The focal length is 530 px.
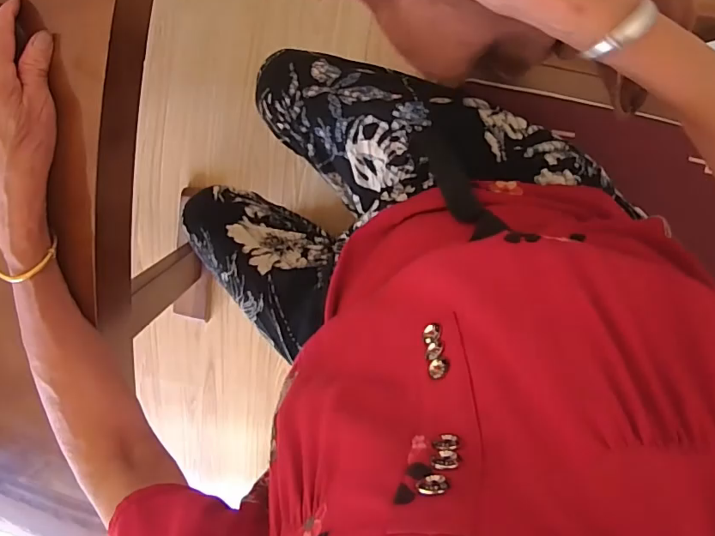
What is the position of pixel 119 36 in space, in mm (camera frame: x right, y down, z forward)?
(-169, -158, 320)

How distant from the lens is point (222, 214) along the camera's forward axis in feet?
2.048

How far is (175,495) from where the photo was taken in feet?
1.007

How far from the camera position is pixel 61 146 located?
321mm

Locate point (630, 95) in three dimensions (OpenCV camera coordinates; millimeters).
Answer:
(182, -113, 308)

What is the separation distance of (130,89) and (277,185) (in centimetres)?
67.4

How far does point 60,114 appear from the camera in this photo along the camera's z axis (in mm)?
318

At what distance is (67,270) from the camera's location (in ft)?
1.123

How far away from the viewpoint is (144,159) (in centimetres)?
101.1

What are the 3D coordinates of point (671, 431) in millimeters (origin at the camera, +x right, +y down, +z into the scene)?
(107, 59, 155)

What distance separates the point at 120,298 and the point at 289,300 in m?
0.200

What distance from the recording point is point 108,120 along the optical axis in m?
0.332

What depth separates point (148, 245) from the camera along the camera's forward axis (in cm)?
108.5

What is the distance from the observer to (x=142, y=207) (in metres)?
1.054
